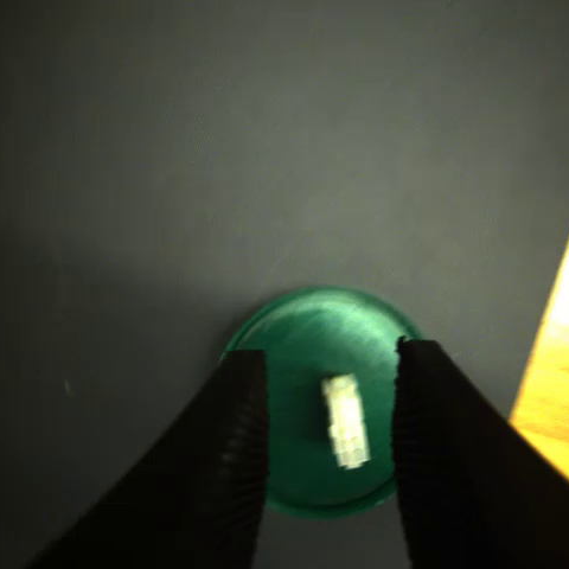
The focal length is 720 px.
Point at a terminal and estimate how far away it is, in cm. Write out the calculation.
Position in the image: (346, 421)
Edges: (338, 376), (353, 469)
Size in pixels = √((353 − 338)² + (469 − 376)²) = 94 px
Physical size ≈ 2.6 cm
Distance = focal length × physical size / size in pixels = 720 × 2.6 / 94 = 19.9 cm
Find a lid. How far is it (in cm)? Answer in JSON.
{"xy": [304, 337], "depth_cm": 20.4}
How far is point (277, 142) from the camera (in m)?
0.20
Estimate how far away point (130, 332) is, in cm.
20.4
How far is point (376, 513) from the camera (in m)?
0.22
